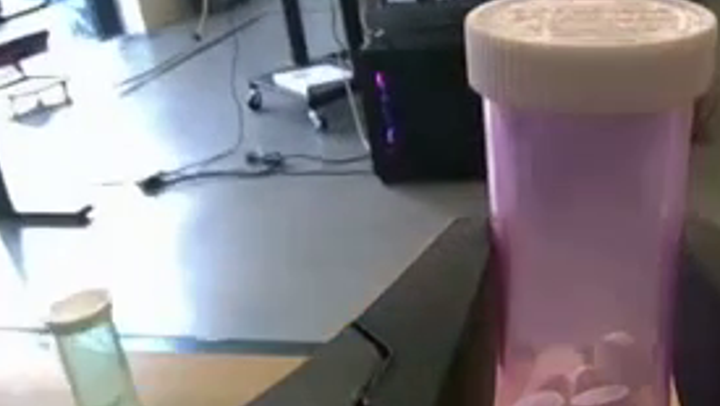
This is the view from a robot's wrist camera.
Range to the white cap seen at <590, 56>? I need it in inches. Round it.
3 in

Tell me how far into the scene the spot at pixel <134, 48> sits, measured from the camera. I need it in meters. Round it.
5.26 m

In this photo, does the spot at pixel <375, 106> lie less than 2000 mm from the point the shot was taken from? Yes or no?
no

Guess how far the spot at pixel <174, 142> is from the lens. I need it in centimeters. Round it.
375 cm

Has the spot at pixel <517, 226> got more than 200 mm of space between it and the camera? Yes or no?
no

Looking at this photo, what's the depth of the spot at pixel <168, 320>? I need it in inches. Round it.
99 in

